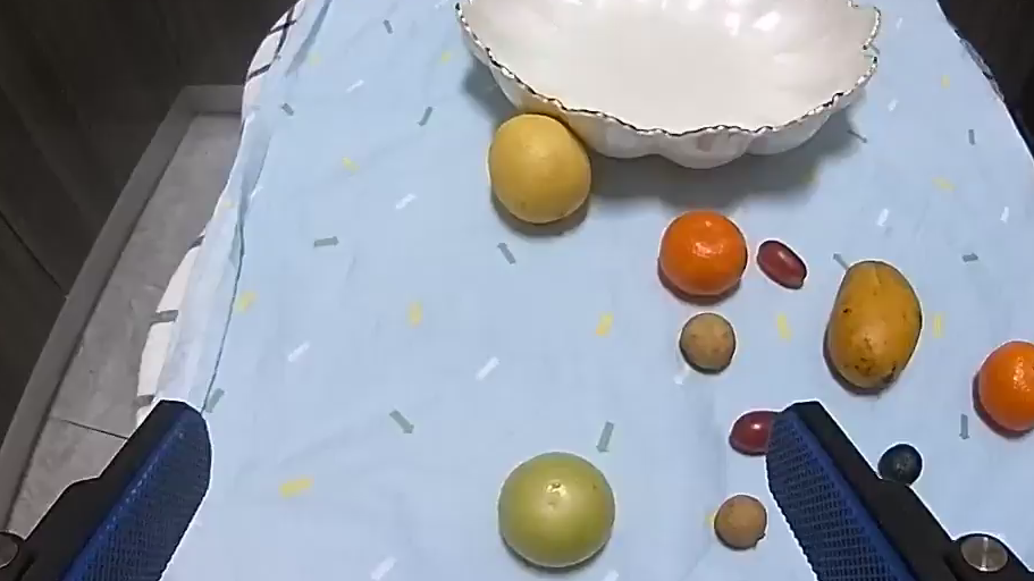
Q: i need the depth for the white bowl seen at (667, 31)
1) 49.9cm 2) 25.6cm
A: 1)
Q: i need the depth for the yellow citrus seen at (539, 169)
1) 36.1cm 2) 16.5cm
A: 1)
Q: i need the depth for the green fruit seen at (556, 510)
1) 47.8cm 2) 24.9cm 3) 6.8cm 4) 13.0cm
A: 2)
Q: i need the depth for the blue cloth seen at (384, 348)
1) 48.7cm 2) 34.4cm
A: 2)
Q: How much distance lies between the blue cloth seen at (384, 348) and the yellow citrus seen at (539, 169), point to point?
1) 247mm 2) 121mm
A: 2)
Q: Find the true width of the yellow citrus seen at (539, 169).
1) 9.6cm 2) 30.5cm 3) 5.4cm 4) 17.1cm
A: 3)
